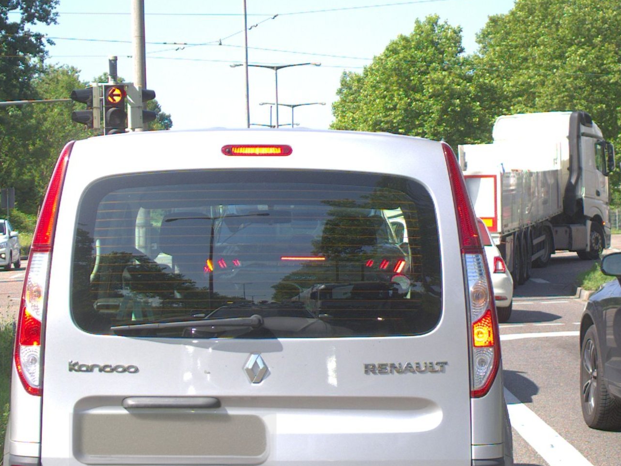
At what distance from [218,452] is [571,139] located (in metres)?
36.7

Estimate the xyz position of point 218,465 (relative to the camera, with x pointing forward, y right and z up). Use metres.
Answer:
(5.33, -0.30, -0.75)

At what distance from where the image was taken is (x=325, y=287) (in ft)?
17.4

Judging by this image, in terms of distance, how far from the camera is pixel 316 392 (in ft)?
17.5

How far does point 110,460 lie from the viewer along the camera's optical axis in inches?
217

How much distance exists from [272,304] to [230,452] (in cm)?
81

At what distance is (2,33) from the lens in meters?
72.7

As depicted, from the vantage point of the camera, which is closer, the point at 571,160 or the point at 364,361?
the point at 364,361

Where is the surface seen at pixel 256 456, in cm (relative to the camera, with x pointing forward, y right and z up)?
(544, -18, -73)

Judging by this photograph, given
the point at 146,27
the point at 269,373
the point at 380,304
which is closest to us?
the point at 269,373

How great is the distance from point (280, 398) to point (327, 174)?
29.1 inches

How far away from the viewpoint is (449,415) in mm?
5384

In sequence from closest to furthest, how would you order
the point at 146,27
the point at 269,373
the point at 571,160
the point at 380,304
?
the point at 269,373, the point at 380,304, the point at 146,27, the point at 571,160

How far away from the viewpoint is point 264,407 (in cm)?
529

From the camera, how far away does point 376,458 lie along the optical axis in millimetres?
5330

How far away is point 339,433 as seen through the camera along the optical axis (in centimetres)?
539

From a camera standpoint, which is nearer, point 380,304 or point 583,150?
point 380,304

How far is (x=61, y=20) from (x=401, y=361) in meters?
71.1

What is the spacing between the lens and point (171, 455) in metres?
5.43

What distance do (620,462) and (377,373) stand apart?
5.18m

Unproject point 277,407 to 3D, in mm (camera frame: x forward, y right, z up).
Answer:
(5308, -106, -559)

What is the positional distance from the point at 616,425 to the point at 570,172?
3071cm
